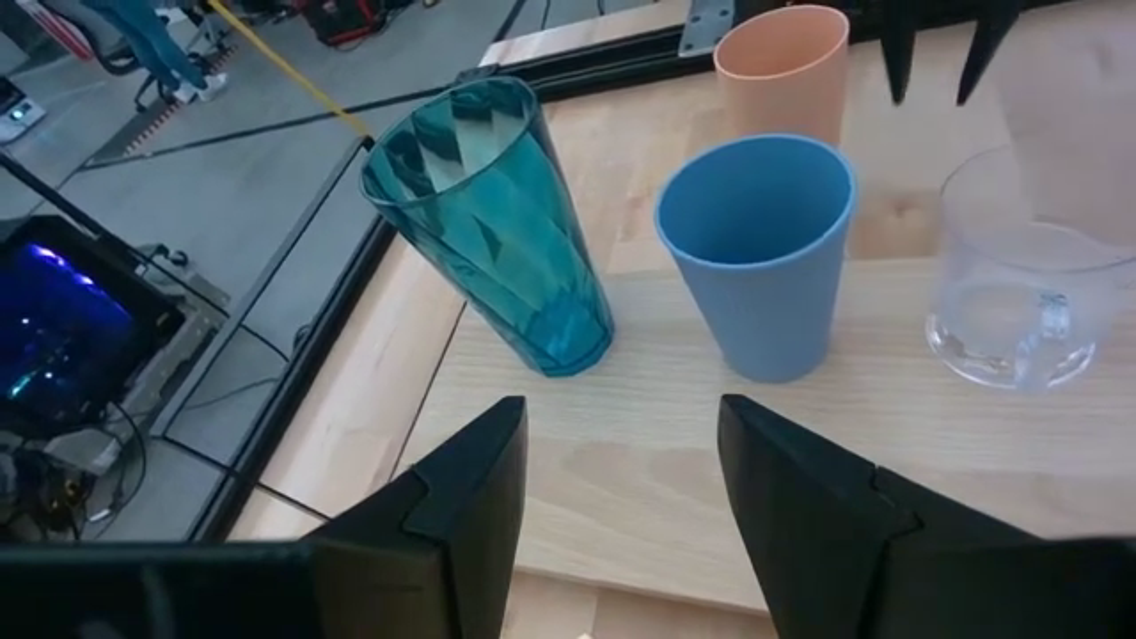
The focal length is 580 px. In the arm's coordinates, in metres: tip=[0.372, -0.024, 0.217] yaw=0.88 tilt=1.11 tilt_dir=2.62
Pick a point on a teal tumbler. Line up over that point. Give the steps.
Teal tumbler: at (519, 238)
Going straight down, the gripper lands: below the picture
Gap right in the picture ≈ -0.056 m
Gap up in the picture ≈ 0.147 m
Picture right, in the arm's axes = (cos(yaw), sin(yaw)) = (cos(0.88), sin(0.88)) = (0.637, 0.771)
Picture up, in the arm's axes = (-sin(yaw), cos(yaw)) = (-0.771, 0.637)
Move = gap right × picture right + gap up × picture up = -0.056 × (0.637, 0.771) + 0.147 × (-0.771, 0.637) = (-0.149, 0.050) m
Target = tip + move = (0.372, -0.024) + (-0.149, 0.050) = (0.223, 0.026) m
Distance to move = √((-0.149)² + 0.050²) = 0.157 m
Lined up already (within 0.02 m)? 0.157 ≥ 0.02, so no
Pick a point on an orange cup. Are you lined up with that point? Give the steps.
Orange cup: at (783, 52)
Going straight down, the gripper lands: below the picture
Gap right in the picture ≈ 0.101 m
Gap up in the picture ≈ 0.329 m
Picture right, in the arm's axes = (cos(yaw), sin(yaw)) = (cos(0.88), sin(0.88)) = (0.637, 0.771)
Picture up, in the arm's axes = (-sin(yaw), cos(yaw)) = (-0.771, 0.637)
Move = gap right × picture right + gap up × picture up = 0.101 × (0.637, 0.771) + 0.329 × (-0.771, 0.637) = (-0.189, 0.287) m
Target = tip + move = (0.372, -0.024) + (-0.189, 0.287) = (0.183, 0.263) m
Distance to move = √((-0.189)² + 0.287²) = 0.344 m
Lined up (within 0.02 m)? 0.344 ≥ 0.02, so no
